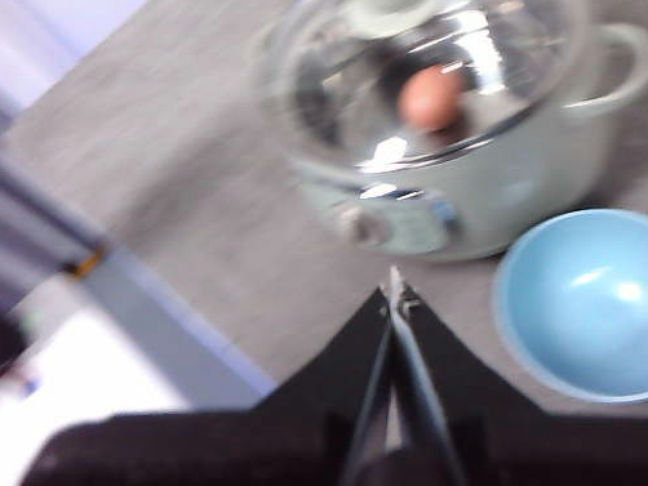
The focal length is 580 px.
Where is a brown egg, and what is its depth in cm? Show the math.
Location: (429, 98)
Edge pixels: (425, 131), (434, 66)
Span in pixels = sqrt((434 - 425)^2 + (131 - 66)^2) = 66 px
Physical span: about 5.2 cm
Distance from the camera = focal length * physical span / span in pixels = 580 * 5.2 / 66 = 45.7 cm
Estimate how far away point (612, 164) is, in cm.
45.4
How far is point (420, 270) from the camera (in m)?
0.455
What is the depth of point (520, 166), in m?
0.356
